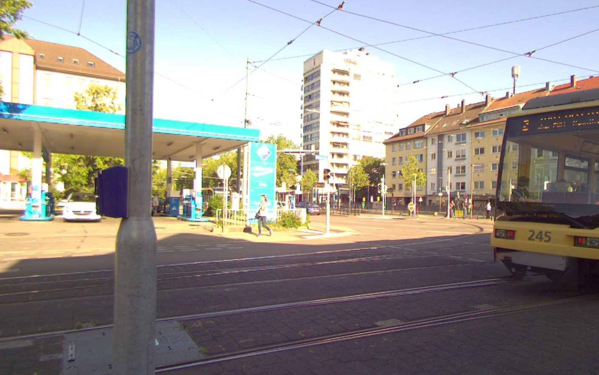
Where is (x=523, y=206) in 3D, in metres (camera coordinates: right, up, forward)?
(3.39, -0.28, 6.19)

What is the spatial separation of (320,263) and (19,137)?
26.2 m

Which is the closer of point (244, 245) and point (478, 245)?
point (478, 245)

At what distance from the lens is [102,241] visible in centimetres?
1395

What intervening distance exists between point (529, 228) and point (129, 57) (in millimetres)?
5985

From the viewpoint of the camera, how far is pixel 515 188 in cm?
810

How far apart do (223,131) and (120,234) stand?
9.60m

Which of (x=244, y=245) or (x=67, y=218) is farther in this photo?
(x=67, y=218)

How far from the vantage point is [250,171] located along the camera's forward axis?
65.0ft

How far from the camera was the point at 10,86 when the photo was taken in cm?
4992

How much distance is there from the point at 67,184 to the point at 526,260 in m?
52.3

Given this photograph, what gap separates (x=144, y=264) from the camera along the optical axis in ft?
27.6

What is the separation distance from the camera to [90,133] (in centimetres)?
2479

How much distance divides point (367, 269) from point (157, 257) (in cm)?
487

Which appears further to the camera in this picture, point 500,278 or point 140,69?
point 500,278

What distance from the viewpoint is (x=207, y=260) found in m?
9.05

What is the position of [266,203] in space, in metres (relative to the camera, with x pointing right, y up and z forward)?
(-1.33, -0.62, 17.06)

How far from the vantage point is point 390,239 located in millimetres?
14647

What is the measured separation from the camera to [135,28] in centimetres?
188

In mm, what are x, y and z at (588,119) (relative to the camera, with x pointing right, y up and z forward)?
(4276, 967, 6044)

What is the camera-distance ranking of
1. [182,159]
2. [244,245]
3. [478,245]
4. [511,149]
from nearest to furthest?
[478,245], [511,149], [244,245], [182,159]

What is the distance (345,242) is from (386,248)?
2.08 metres

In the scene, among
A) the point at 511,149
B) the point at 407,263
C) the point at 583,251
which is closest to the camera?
the point at 583,251
